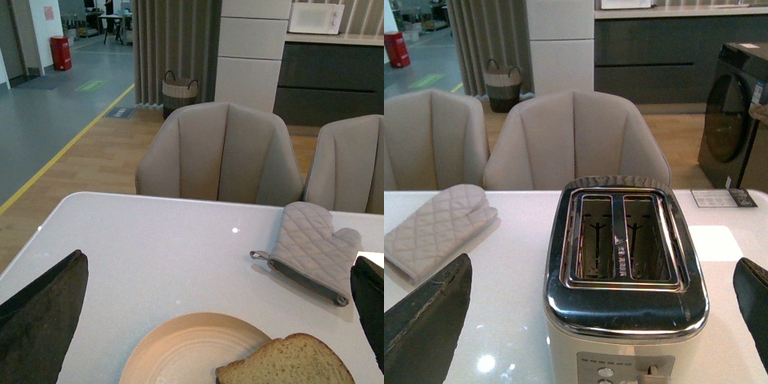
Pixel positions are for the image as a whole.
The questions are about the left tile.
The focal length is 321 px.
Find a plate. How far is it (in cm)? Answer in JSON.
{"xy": [182, 352], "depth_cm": 44.0}
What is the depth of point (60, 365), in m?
0.086
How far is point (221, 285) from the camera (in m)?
0.560
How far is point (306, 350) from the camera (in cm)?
39.8
